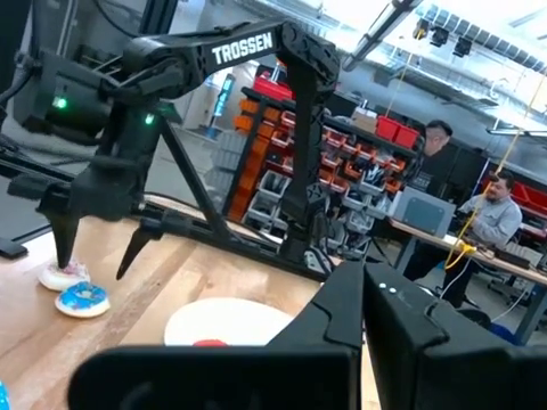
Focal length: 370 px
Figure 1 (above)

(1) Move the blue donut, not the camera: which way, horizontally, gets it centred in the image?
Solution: Right
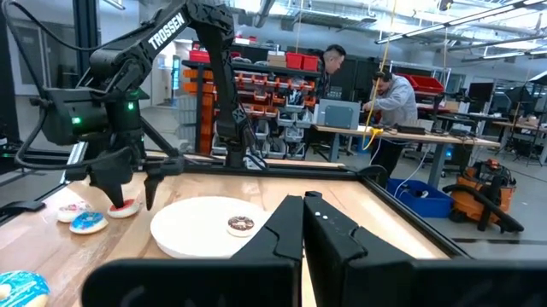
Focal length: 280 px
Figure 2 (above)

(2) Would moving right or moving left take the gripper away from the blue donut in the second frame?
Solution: Right
